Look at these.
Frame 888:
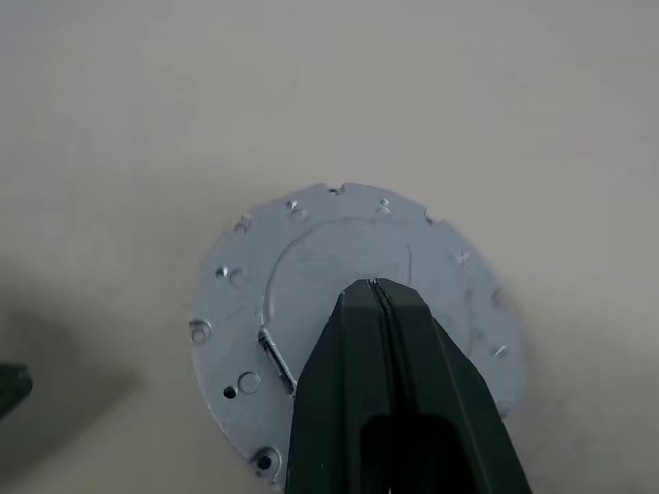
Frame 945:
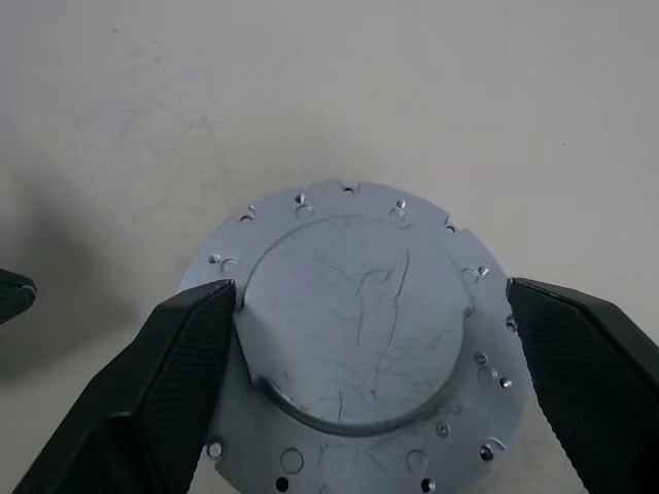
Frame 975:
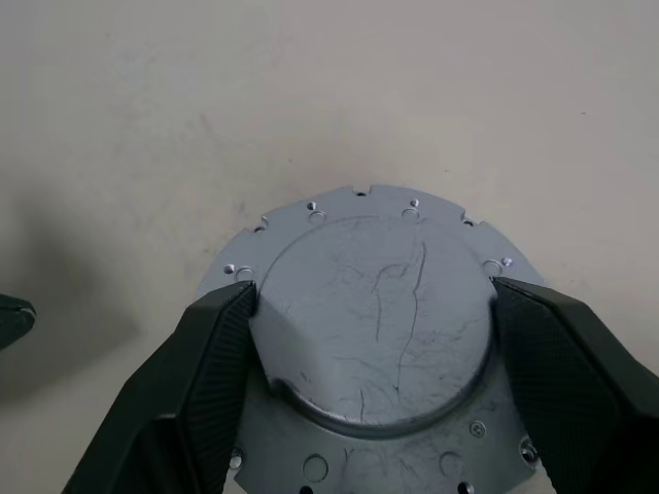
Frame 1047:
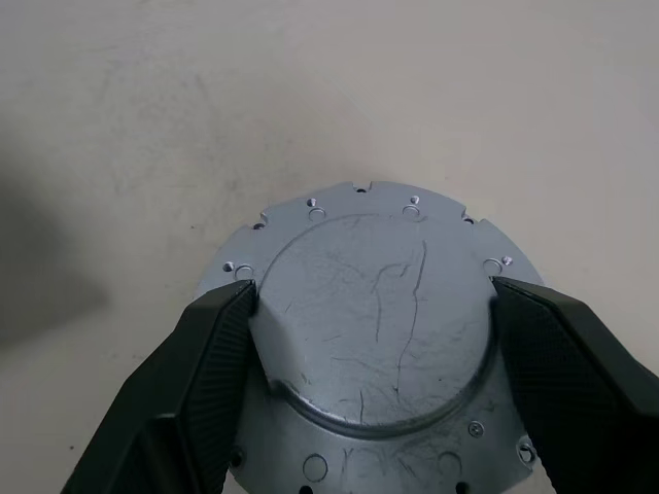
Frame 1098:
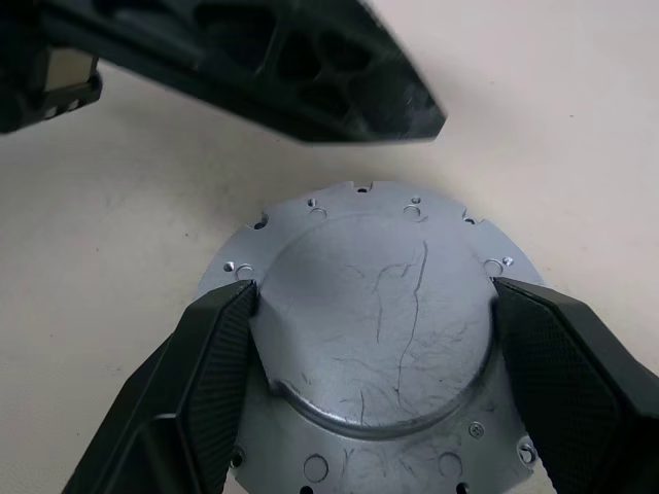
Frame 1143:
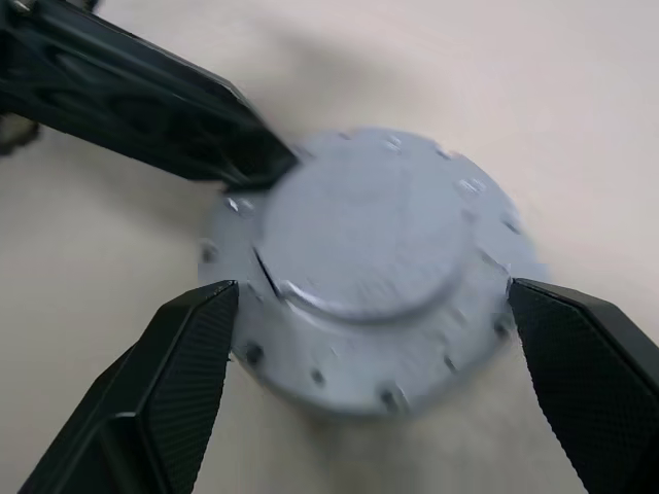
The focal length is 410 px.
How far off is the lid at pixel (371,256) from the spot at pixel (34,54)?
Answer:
8.9 cm
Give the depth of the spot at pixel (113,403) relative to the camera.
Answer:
5.7 cm
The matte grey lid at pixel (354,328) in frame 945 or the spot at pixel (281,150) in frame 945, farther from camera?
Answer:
the spot at pixel (281,150) in frame 945
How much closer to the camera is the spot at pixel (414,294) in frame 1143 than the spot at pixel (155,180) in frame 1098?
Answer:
6.3 cm
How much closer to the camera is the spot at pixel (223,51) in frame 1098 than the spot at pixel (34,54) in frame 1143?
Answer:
2.6 cm
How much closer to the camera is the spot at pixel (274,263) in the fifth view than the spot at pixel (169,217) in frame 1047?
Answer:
4.9 cm
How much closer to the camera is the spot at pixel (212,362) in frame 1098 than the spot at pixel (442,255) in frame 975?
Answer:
3.4 cm
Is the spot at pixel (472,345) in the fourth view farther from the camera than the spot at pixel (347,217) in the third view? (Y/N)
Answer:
N
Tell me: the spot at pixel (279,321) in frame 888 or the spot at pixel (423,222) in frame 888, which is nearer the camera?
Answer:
the spot at pixel (279,321) in frame 888
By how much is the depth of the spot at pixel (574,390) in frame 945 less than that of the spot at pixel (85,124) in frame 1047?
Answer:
9.6 cm
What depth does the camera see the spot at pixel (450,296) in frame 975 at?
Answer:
9.5 cm
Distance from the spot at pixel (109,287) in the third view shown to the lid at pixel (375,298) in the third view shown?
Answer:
10.8 cm
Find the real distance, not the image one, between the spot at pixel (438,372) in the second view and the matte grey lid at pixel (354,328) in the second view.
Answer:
2.1 cm
